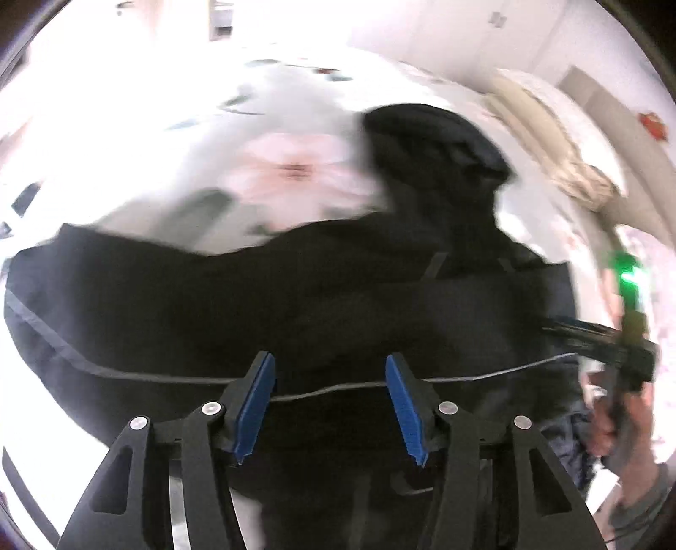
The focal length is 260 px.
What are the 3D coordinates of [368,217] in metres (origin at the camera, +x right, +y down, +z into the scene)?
(0.041, -0.083, 0.291)

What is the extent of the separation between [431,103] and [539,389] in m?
0.798

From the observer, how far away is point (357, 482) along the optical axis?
18.2 centimetres

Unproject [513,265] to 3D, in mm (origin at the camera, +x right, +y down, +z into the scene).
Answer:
(274, -37, 328)

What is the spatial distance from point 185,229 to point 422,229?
289 millimetres

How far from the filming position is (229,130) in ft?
1.196

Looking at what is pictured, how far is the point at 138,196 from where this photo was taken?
10.87 inches

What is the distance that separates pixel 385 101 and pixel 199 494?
73.6cm

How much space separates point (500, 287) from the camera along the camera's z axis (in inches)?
11.92

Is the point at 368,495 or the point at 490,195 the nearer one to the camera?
the point at 368,495

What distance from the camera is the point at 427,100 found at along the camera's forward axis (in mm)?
616

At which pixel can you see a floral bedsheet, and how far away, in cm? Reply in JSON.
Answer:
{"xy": [148, 140], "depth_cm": 32.4}

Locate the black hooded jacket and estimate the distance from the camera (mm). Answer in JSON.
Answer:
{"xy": [254, 305], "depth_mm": 226}

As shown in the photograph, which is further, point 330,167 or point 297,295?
point 330,167

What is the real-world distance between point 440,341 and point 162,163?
0.459m

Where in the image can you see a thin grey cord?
(331, 388)

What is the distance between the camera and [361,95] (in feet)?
1.704

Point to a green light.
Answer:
(628, 275)

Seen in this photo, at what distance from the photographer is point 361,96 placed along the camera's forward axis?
0.518 metres

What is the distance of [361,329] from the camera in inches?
9.60
